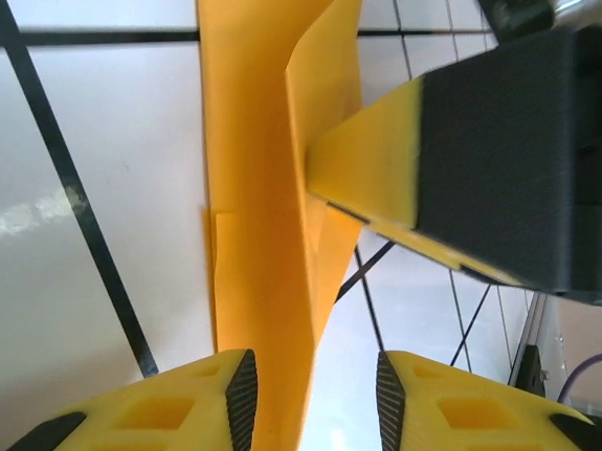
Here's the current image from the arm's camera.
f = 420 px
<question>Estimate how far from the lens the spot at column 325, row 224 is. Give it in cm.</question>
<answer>roughly 15.7 centimeters</answer>
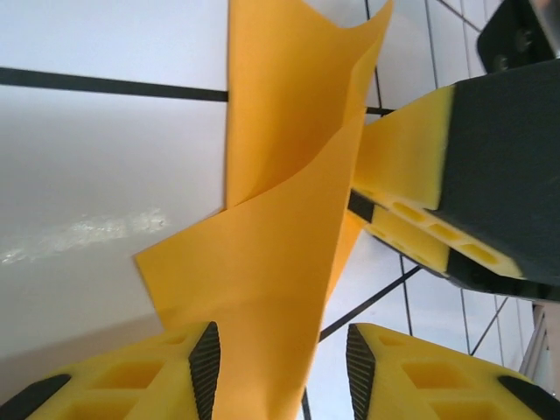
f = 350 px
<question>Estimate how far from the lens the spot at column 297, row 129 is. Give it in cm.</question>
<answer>roughly 14.4 centimeters</answer>
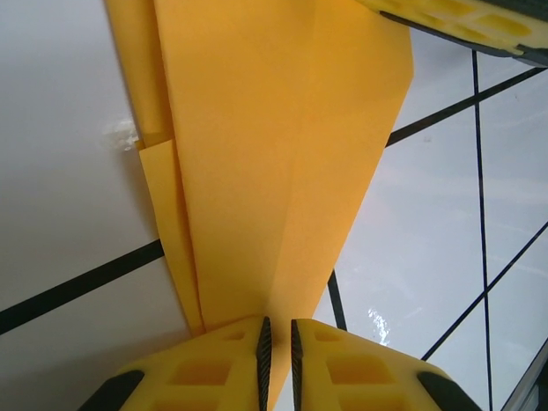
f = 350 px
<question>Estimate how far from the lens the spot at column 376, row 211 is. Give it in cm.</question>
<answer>roughly 11.9 centimeters</answer>
